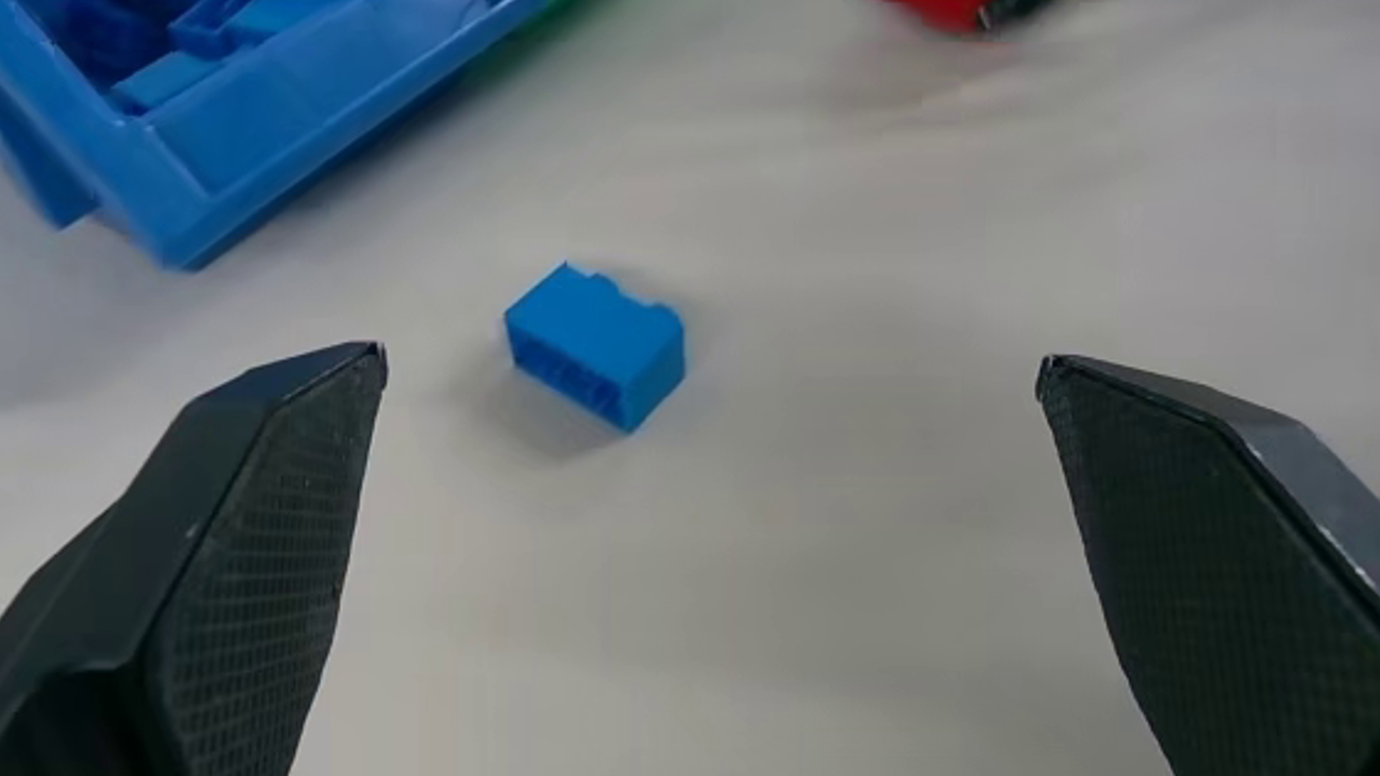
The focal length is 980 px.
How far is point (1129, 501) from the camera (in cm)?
8.5
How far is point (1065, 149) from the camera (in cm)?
24.2
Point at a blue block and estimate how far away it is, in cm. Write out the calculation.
Location: (597, 346)
Endpoints: (524, 296), (676, 387)
Apparent size = √((676 - 524)² + (387 - 296)²) = 177 px
Real size ≈ 3.6 cm
Distance = focal length × real size / apparent size = 980 × 3.6 / 177 = 19.9 cm
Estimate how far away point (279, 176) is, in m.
0.215
